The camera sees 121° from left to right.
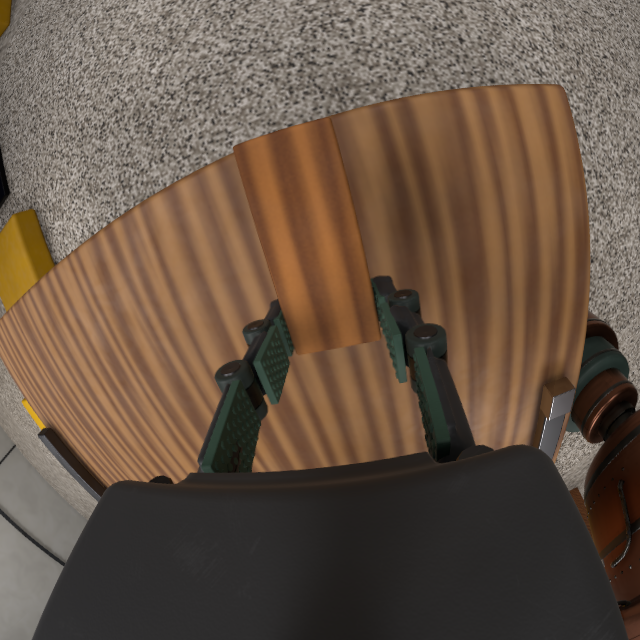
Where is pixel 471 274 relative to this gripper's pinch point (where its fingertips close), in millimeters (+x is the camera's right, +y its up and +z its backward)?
(128, 40, -75)

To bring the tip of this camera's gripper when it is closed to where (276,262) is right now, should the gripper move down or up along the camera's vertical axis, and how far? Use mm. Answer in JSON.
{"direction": "up", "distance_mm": 29}

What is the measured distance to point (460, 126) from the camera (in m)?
0.192

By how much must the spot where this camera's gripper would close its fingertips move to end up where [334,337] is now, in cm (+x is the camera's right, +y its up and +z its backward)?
(0.0, -1.0, 0.4)

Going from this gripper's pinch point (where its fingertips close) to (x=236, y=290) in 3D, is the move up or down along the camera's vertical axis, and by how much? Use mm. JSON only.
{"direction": "up", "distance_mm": 27}

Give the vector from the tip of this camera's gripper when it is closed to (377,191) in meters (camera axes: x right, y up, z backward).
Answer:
(0.038, 0.102, -0.054)

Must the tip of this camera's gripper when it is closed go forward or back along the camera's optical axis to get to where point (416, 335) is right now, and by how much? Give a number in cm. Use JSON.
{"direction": "back", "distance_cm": 6.3}

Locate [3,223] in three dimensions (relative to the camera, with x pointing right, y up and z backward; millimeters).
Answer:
(-2064, 629, -1117)

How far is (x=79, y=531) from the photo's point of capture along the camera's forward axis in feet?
9.863

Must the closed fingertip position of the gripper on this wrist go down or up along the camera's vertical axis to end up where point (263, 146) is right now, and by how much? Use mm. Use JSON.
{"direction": "up", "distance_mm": 82}

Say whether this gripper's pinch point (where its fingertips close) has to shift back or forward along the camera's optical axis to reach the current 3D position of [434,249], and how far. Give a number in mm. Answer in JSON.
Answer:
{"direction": "forward", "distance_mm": 70}

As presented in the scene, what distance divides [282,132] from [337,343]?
0.114 meters

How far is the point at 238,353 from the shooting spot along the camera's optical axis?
0.304 meters

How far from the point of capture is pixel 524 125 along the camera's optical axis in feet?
0.591

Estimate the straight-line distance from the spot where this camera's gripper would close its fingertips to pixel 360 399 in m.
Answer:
0.173

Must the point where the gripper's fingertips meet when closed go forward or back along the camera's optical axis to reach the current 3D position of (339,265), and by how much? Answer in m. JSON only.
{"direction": "back", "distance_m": 0.021}

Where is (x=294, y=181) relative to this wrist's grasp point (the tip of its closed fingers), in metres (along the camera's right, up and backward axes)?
(-0.020, 0.065, 0.038)

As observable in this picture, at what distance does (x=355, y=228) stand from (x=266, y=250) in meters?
0.046

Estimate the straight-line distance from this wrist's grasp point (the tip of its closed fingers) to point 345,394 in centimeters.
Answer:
16.6
